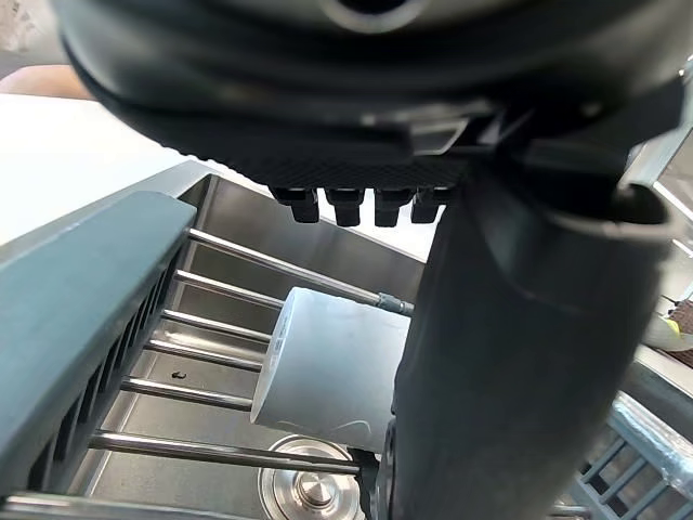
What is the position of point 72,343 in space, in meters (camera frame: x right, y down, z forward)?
(-0.076, 0.018, 0.085)

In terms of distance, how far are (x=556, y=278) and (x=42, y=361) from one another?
0.358 ft

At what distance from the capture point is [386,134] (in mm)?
48

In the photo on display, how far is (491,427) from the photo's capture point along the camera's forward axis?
0.053 m

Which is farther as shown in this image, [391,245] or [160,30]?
[391,245]

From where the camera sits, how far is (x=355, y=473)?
14.8 cm

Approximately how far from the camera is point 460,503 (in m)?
0.063

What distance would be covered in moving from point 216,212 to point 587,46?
33.5cm

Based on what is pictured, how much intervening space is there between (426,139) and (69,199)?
19.2 cm

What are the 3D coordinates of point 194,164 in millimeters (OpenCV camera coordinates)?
(-166, -113, 324)

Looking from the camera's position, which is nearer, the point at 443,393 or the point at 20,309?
the point at 443,393

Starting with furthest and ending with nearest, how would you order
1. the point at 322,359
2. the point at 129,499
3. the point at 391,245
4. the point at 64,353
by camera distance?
the point at 391,245
the point at 129,499
the point at 322,359
the point at 64,353

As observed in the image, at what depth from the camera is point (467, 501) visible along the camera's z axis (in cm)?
6.2

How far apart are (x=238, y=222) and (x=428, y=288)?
311 mm

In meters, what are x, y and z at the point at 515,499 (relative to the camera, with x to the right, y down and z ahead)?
(0.028, 0.040, 0.058)

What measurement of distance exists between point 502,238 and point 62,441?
0.389ft

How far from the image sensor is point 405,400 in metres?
0.070

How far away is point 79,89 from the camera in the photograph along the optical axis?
46.4 cm

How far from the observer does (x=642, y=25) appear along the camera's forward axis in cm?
3.5

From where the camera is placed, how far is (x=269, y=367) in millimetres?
136

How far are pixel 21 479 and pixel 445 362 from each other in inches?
3.42

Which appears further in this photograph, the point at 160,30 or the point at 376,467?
the point at 376,467

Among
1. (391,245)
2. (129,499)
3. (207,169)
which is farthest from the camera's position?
(391,245)
